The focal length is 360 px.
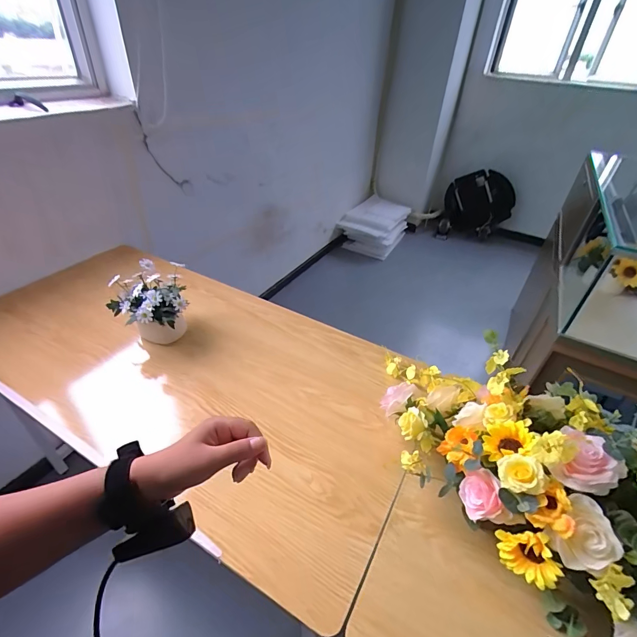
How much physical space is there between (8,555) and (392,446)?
1.927 ft

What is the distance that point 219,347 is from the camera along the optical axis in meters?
0.928

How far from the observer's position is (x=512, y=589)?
552mm

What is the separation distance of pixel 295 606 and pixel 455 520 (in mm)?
293

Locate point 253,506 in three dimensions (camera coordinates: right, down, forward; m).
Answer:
(-0.113, 0.324, 0.627)

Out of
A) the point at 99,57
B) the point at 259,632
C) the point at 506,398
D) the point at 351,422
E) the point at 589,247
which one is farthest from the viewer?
the point at 589,247

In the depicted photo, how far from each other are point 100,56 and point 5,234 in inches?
25.11

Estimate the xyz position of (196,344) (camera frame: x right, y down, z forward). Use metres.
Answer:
(-0.312, 0.068, 0.928)

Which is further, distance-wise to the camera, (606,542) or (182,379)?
(182,379)

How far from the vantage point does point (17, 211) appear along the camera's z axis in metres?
1.039

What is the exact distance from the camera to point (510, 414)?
1.951 feet

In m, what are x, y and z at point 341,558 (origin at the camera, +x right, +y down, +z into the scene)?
(0.037, 0.378, 0.575)

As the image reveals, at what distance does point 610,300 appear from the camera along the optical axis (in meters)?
1.232

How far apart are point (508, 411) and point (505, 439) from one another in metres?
0.048

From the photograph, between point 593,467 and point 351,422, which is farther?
point 351,422

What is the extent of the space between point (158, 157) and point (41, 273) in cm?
82.0

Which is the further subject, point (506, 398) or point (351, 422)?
point (351, 422)

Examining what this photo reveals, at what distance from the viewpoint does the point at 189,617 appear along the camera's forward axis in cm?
104.0

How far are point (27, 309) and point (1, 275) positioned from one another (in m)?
0.174

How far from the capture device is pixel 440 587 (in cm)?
55.7

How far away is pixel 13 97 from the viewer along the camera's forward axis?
1.012 meters

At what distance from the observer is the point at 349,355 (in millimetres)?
926

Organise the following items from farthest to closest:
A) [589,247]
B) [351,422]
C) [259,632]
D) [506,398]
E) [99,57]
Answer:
[589,247] → [99,57] → [259,632] → [351,422] → [506,398]
